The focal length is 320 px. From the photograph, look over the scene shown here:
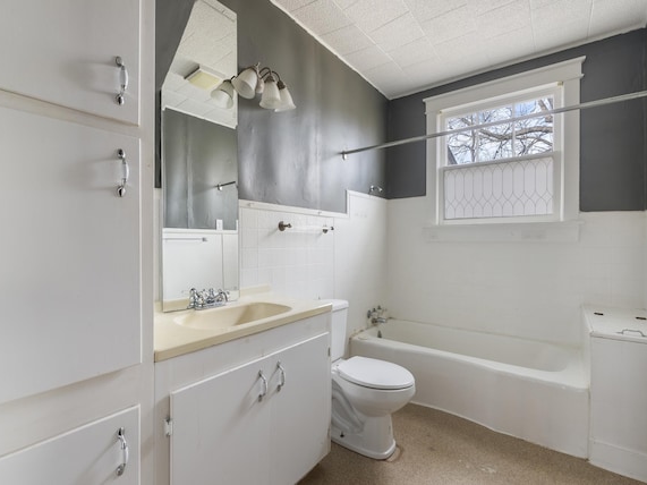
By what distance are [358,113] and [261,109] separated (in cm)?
121

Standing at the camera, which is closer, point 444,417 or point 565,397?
point 565,397

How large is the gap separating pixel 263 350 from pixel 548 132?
2.84 m

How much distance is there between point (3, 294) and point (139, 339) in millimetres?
318

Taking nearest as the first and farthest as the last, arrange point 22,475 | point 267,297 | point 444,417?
point 22,475
point 267,297
point 444,417

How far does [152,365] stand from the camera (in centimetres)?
92

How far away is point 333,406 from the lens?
6.59ft

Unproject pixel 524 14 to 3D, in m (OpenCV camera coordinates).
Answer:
(1.31, -1.50, 2.16)

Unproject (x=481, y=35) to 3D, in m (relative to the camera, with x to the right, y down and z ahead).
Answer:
(1.13, -1.49, 2.36)

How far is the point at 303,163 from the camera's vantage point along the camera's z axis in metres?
2.30

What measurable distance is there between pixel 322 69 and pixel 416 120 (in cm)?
120

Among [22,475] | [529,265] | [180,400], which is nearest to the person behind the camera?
[22,475]

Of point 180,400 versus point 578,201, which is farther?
point 578,201

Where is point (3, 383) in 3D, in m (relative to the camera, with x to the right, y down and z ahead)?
(-0.67, 0.29, 0.65)

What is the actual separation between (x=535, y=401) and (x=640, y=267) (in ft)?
4.18

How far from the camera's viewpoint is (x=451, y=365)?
230 cm

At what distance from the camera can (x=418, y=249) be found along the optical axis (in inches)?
125

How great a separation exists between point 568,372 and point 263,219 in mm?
2138

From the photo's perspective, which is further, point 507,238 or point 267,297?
point 507,238

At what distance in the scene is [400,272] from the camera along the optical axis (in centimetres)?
327

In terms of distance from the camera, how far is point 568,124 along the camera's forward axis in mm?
2549

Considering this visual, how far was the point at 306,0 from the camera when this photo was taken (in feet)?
6.56

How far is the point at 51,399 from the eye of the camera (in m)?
0.73
